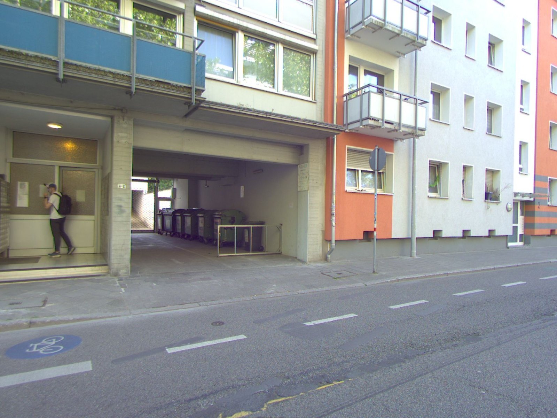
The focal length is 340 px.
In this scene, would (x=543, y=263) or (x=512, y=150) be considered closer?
(x=543, y=263)

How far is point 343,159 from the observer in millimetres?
10566

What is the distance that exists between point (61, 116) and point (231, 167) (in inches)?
297

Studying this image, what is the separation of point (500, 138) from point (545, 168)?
4.59m

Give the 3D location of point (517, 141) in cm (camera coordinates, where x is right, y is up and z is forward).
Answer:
(1156, 314, 1690)

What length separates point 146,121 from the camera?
8155mm

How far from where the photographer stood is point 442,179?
13491mm

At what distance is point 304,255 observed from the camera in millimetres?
10078

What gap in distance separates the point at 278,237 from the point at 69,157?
6510 mm

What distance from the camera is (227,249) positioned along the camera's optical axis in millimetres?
11693

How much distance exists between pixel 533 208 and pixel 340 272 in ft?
45.8

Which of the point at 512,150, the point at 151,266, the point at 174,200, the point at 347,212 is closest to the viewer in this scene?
the point at 151,266

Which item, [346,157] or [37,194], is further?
[346,157]

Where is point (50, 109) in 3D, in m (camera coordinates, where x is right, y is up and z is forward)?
(-4.69, 1.96, 6.94)

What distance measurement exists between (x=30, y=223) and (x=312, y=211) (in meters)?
7.50

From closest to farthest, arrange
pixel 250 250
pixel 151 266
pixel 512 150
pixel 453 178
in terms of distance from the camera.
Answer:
pixel 151 266 → pixel 250 250 → pixel 453 178 → pixel 512 150

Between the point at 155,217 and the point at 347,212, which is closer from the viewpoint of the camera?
the point at 347,212

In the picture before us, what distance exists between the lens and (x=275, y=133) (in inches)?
375

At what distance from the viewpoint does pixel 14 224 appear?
8.41 metres

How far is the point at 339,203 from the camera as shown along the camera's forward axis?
34.6 feet

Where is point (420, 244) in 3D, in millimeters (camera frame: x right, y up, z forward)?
(5292, -1266, 12897)

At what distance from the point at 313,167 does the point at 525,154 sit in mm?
12765

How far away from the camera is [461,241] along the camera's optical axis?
14313 mm
